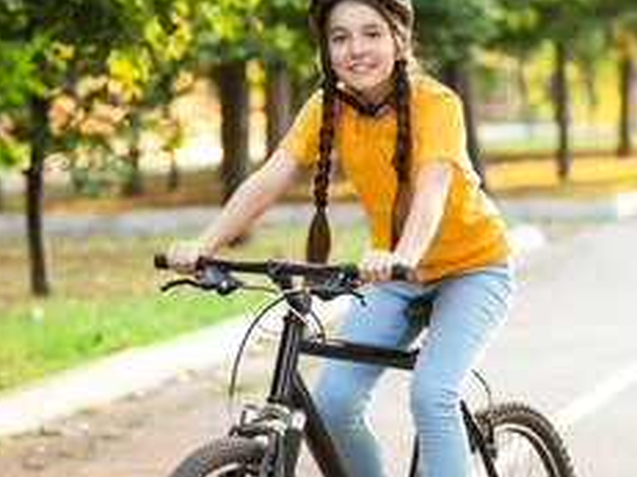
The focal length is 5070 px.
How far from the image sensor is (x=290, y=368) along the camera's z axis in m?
11.2

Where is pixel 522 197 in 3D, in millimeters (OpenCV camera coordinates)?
(2484, -503, 61650)

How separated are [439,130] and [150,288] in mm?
27233

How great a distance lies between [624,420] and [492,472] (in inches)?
432

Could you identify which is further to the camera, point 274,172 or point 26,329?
point 26,329

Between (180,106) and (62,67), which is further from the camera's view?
(180,106)

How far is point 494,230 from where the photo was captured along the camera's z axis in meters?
12.2

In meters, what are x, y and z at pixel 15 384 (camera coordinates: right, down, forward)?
(-1.53, 0.74, 25.62)

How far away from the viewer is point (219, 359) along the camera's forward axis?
29669 mm

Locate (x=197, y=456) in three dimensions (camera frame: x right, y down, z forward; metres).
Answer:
(-0.26, 0.46, 10.80)

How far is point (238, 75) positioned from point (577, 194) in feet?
28.0

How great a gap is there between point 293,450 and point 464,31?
35.9 meters

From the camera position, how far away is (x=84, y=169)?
41522mm

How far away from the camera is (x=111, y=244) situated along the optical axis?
5196 centimetres

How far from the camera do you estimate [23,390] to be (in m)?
24.4

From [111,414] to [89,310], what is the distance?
9191 millimetres

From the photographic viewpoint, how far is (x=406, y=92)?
1172 cm

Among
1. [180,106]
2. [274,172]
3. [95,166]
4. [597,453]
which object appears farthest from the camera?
[180,106]

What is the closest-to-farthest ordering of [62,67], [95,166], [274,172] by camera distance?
1. [274,172]
2. [62,67]
3. [95,166]

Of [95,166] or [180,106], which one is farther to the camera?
[180,106]

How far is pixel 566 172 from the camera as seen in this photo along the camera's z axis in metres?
74.8

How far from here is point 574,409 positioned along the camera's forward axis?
2437 centimetres

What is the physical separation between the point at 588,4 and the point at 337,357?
5387 centimetres
